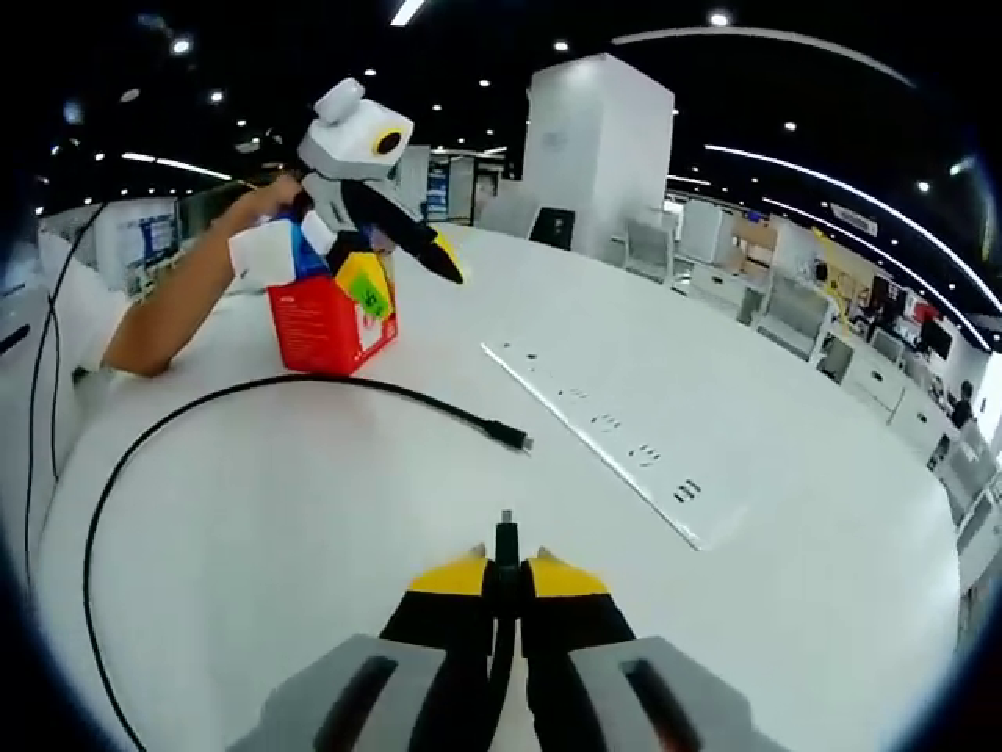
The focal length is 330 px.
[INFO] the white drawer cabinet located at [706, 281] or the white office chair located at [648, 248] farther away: the white office chair
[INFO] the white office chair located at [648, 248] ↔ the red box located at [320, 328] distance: 233.3 centimeters
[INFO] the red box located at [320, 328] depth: 24.3 centimeters
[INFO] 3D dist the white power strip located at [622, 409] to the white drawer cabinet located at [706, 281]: 196.9 centimeters
